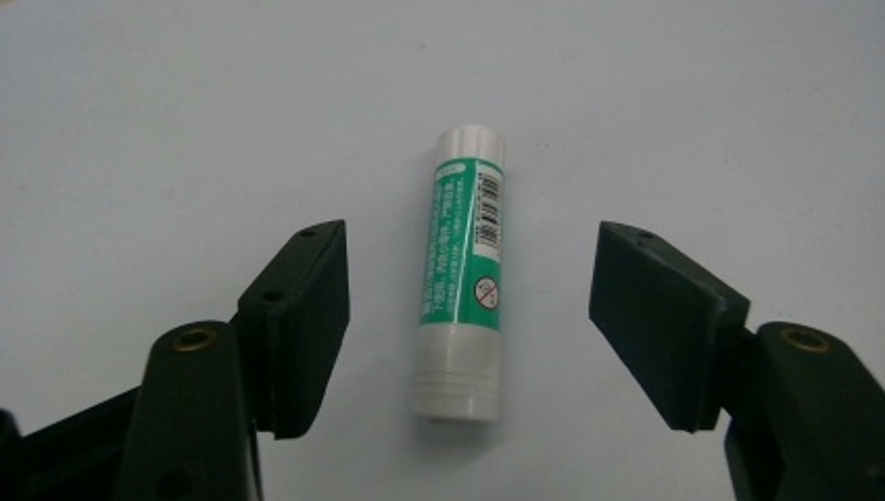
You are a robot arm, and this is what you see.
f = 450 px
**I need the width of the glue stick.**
Around 2.3 cm.

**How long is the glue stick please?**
Around 9.5 cm.

